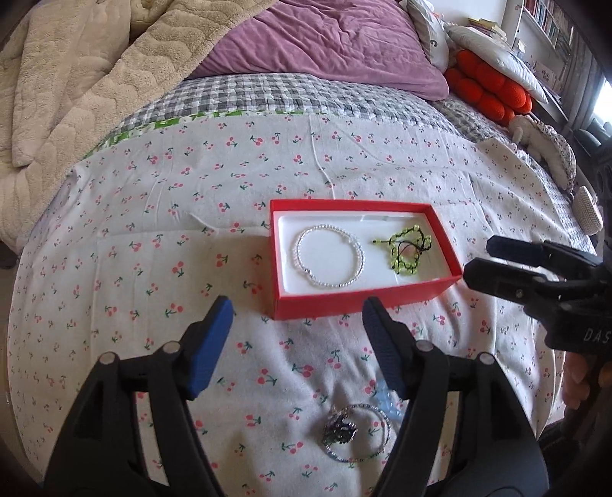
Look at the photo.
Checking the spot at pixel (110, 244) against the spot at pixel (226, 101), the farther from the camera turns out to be the spot at pixel (226, 101).
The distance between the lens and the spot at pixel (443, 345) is 193 mm.
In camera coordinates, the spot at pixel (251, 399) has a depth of 155 mm.
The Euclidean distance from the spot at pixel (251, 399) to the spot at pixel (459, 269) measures 219 mm.
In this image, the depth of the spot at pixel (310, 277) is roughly 190 mm.
